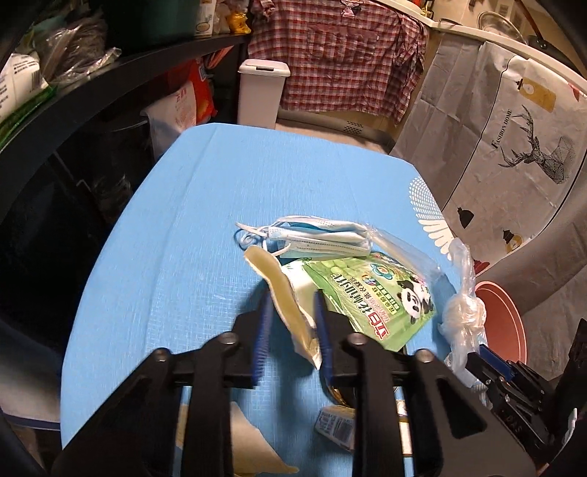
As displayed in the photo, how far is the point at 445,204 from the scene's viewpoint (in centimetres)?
61.8

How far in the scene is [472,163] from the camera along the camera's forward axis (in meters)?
0.48

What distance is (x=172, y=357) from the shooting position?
0.215 feet

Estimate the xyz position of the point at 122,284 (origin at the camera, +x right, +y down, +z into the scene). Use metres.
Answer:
(-0.157, 0.042, 0.160)

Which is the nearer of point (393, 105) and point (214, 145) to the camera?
point (214, 145)

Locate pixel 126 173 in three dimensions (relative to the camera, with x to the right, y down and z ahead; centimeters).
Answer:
(-29.2, -11.3, 30.1)

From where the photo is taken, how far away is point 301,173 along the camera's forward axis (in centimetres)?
30.9

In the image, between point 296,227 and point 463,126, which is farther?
point 463,126

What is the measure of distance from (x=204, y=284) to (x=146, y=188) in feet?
0.52

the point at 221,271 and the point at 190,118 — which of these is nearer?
the point at 221,271

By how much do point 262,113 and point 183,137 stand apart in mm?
617

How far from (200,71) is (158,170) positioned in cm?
50.7

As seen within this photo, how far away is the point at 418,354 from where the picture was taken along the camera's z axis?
0.07 meters

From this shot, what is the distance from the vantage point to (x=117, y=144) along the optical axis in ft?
1.00

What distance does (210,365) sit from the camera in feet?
0.20

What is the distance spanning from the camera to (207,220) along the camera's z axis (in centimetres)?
22.6

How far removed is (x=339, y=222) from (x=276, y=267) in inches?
3.56

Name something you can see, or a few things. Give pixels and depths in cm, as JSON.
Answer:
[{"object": "desk", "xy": [154, 257], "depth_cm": 18.6}, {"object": "limp cream-coloured wrapper", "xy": [283, 290], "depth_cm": 12.6}, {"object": "cartoon panda", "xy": [414, 300], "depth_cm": 18.2}]
